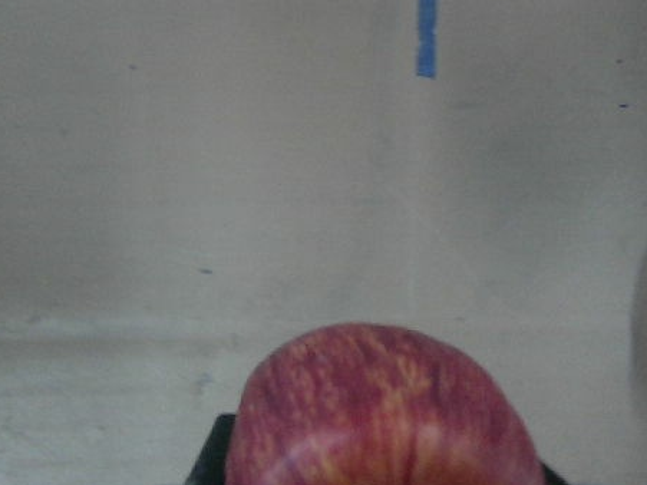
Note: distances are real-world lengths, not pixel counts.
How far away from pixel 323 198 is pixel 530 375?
0.495ft

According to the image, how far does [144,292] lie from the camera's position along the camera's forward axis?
0.348 meters

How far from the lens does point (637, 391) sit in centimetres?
37.9

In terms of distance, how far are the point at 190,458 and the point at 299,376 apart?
263 millimetres

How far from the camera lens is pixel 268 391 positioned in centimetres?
12.6

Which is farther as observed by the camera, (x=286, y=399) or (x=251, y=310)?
(x=251, y=310)

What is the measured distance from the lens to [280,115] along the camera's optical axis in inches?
13.45

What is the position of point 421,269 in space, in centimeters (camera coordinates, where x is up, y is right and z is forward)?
(-1.4, 5.2, 35.9)

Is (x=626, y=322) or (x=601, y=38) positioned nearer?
(x=601, y=38)

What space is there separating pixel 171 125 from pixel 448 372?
0.252m

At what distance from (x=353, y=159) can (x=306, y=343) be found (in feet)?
0.740

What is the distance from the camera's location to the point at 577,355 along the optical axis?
373mm

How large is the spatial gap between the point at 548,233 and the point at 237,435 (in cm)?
27.9

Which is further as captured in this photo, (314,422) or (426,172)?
(426,172)

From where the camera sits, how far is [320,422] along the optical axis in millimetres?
113

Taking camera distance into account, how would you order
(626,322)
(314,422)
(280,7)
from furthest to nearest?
1. (626,322)
2. (280,7)
3. (314,422)

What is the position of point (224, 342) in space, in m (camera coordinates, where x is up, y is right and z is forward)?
(-0.053, -0.053, 0.355)

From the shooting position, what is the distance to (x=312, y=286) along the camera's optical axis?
35.5 centimetres

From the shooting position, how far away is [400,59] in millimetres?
343

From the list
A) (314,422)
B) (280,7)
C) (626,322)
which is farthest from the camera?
(626,322)

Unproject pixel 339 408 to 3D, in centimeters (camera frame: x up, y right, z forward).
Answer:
(-2.8, 0.3, 11.4)

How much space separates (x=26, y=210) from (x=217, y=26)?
136 millimetres

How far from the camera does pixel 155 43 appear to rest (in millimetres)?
331
